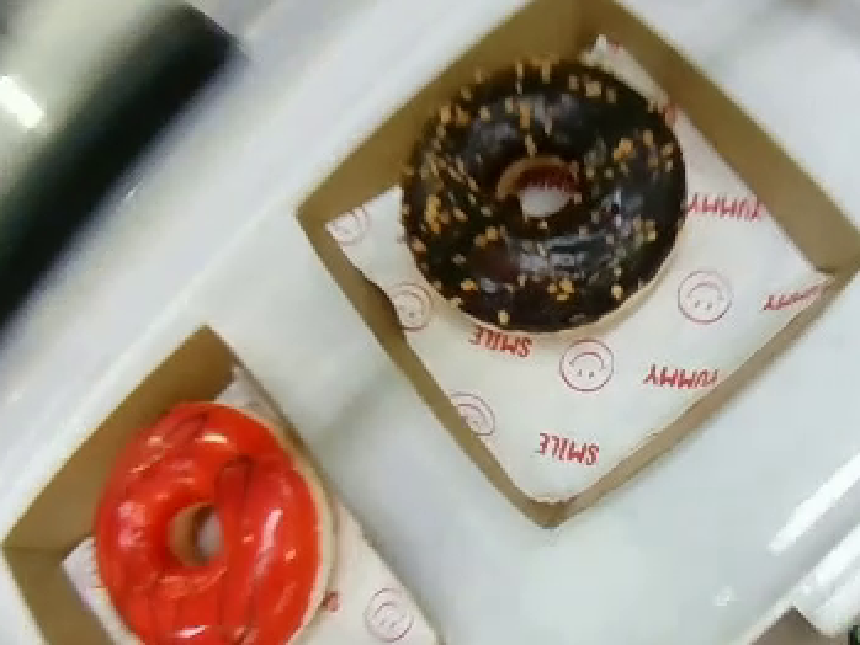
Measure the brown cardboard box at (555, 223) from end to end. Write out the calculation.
Actual size: about 14.0 cm
Edge pixels: (429, 84), (720, 405)
Apparent size = sqrt((720 - 429)^2 + (405 - 84)^2) = 433 px
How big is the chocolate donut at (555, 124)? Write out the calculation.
Actual size: about 8.7 cm
Edge pixels: (402, 195), (683, 195)
Apparent size = 683 - 402 = 281 px
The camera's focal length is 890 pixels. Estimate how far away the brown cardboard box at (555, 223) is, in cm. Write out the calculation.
Depth = focal length * actual size / apparent size = 890 * 14.0 / 433 = 28.8 cm
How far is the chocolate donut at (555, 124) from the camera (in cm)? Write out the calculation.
Depth = focal length * actual size / apparent size = 890 * 8.7 / 281 = 27.6 cm
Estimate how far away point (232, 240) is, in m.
0.329
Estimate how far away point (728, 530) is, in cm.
27.3
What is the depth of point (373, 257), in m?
0.293
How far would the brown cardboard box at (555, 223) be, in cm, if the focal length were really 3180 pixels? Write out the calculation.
Depth = focal length * actual size / apparent size = 3180 * 14.0 / 433 = 102.8 cm
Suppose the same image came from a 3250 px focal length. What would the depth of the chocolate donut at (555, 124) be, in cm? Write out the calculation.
Depth = focal length * actual size / apparent size = 3250 * 8.7 / 281 = 100.6 cm
